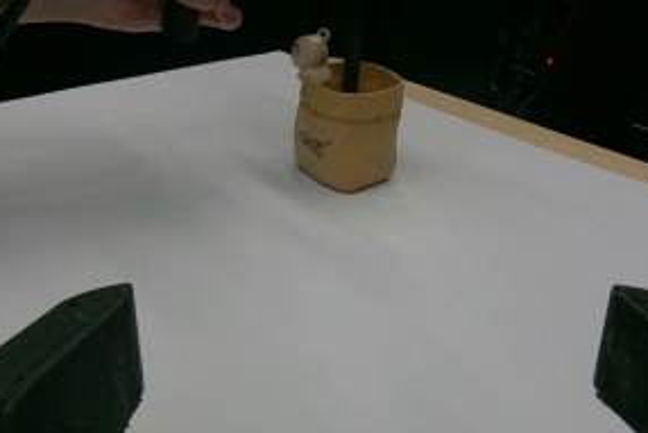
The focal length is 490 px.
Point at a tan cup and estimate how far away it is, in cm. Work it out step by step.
Pixel: (347, 121)
Opposite edges: (295, 120), (394, 131)
Size in the image = sqrt((394 - 295)**2 + (131 - 120)**2) = 100 px
True size ~ 7.5 cm
Depth = focal length * true size / size in the image = 490 * 7.5 / 100 = 36.8 cm
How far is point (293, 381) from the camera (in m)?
0.231
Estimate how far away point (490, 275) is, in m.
0.299
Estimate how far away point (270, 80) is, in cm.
58.5
